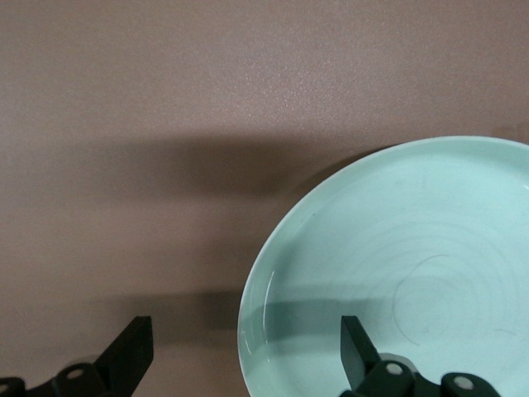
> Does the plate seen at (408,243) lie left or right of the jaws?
right
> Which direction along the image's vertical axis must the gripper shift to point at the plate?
up
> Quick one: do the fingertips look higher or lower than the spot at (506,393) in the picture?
higher
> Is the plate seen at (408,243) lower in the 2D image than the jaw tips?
no
